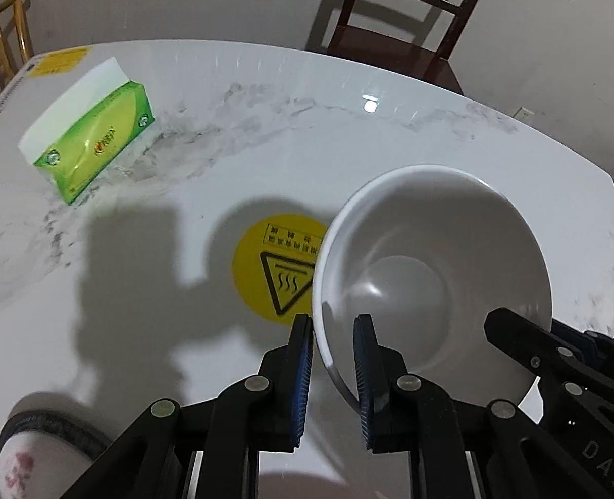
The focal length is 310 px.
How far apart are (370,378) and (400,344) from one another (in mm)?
82

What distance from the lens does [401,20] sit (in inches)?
29.75

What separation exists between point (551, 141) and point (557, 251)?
261 mm

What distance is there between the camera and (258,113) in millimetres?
325

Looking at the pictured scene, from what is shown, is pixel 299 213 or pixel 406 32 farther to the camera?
pixel 406 32

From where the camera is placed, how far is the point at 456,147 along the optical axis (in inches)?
13.99

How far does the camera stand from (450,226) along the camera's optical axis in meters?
0.14

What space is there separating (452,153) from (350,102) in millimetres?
145

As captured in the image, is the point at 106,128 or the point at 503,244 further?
the point at 106,128

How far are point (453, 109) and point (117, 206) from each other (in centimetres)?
45.0

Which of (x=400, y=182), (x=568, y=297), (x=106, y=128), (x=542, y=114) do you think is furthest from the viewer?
(x=542, y=114)

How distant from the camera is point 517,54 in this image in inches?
29.51

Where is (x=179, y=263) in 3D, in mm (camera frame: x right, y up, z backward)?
(-108, -12, -248)

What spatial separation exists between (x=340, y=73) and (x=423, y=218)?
0.33 m

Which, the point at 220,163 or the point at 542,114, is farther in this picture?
the point at 542,114

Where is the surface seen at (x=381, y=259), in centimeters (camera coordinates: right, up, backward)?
(3.9, -0.5, -15.8)

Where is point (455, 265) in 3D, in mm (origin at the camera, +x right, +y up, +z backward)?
(80, -9, -154)

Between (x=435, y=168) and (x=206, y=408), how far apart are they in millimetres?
122

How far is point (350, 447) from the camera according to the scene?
0.684 ft

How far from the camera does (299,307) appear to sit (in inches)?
9.82

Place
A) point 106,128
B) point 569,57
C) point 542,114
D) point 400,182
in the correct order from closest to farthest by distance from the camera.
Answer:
1. point 400,182
2. point 106,128
3. point 569,57
4. point 542,114

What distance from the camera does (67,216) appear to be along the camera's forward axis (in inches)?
9.68

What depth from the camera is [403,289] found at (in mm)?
160
